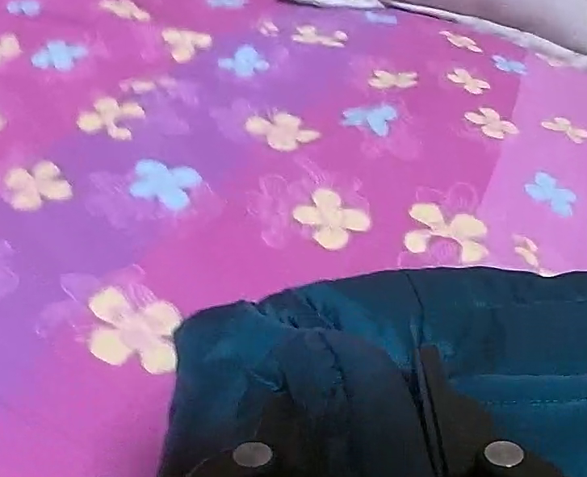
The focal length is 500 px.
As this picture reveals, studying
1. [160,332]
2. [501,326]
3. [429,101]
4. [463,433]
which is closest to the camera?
[463,433]

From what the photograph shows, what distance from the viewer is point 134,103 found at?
12.01 inches

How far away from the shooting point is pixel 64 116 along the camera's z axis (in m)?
0.290

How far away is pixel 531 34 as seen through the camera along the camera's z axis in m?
0.504

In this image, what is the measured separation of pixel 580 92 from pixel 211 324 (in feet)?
1.411

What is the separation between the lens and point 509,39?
48.4 centimetres

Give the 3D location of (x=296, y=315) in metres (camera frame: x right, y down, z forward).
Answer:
(0.001, 0.025, 0.164)

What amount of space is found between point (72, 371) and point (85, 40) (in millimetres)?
288

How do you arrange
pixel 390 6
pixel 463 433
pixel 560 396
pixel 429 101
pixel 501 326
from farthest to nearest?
pixel 390 6, pixel 429 101, pixel 501 326, pixel 560 396, pixel 463 433

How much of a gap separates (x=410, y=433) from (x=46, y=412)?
13.7cm

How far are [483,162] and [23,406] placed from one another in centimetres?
28.3

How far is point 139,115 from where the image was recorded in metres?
0.296

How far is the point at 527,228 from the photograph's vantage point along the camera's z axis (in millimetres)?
256

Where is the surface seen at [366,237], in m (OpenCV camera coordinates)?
(0.035, 0.000, 0.238)

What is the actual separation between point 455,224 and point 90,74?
0.893 feet

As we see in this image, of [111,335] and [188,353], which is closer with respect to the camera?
[188,353]

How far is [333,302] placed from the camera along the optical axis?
0.166m

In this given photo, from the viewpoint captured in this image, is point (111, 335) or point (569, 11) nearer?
point (111, 335)

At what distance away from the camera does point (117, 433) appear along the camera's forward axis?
0.159 metres

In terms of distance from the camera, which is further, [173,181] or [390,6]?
[390,6]

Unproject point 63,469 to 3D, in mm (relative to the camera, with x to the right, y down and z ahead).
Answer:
(-82, 78, 146)

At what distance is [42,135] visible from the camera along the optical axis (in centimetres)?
27.5

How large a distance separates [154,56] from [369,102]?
16.6cm
